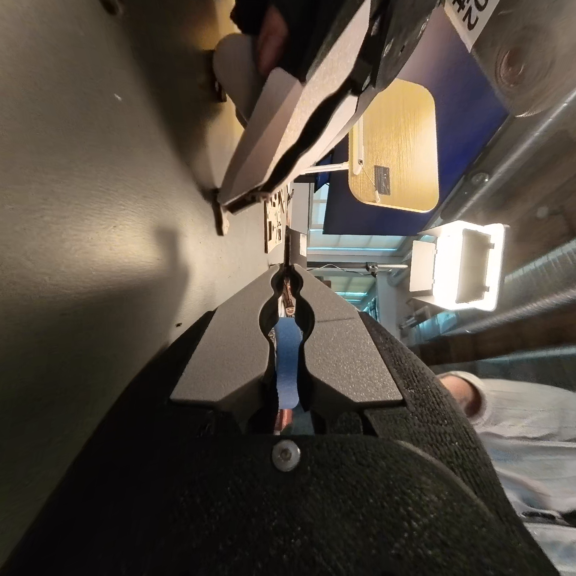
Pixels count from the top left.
[request] Tell me the distance from the viewpoint to the spot at x=187, y=136. Roughly is fine. Write numbers in words.
[reply] Ten centimetres.
[request] Estimate depth: the spot at x=518, y=97. Roughly is fine. Write numbers in words.
[reply] Twelve centimetres.
[request] How far off is the spot at x=347, y=222 from whoever took this picture? Roughly is fine. Write numbers in words.
[reply] Two hundred twenty-nine centimetres.
[request] I'd like the distance from the camera to the spot at x=236, y=181. Roughly is fine. Write numbers in words.
[reply] Twelve centimetres.
[request] What distance is the spot at x=263, y=255 from the camera at? Roughly is fine. Write numbers in words.
[reply] Thirty centimetres.
